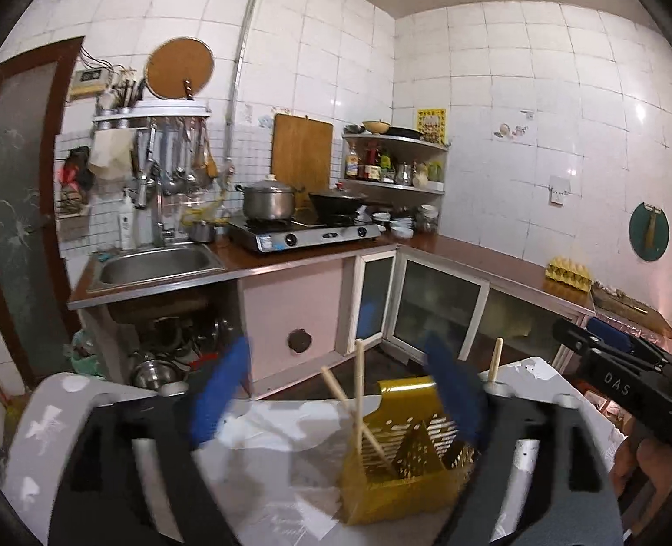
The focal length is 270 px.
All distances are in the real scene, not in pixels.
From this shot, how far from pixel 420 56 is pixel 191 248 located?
2179 mm

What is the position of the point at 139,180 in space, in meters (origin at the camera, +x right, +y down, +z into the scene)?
(-0.739, -0.341, 0.767)

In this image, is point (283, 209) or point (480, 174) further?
point (480, 174)

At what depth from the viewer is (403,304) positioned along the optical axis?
1553 mm

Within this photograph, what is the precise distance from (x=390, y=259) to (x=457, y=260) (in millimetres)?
379

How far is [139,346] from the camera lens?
1124mm

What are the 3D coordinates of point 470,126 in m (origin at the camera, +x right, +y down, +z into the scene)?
(0.932, -1.006, 1.489)

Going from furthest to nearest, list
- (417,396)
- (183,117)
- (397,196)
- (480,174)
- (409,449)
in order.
(397,196)
(480,174)
(183,117)
(409,449)
(417,396)

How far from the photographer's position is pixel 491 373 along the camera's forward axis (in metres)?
0.233

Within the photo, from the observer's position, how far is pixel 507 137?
1316mm

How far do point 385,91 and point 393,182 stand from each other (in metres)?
0.886

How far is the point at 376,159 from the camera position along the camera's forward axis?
67.76 inches

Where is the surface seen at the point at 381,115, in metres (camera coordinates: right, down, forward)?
(0.368, -1.263, 1.871)

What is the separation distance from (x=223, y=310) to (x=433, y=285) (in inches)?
41.48

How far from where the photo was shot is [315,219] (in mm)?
1394

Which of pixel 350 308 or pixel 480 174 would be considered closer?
pixel 350 308

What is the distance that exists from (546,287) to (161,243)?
1.813 metres

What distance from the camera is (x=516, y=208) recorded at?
1394mm

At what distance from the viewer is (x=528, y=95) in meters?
1.102

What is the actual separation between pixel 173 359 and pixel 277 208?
0.893 m

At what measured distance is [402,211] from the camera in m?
1.976

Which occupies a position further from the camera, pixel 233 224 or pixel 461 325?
pixel 461 325

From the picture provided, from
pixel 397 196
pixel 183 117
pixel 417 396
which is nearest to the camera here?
pixel 417 396
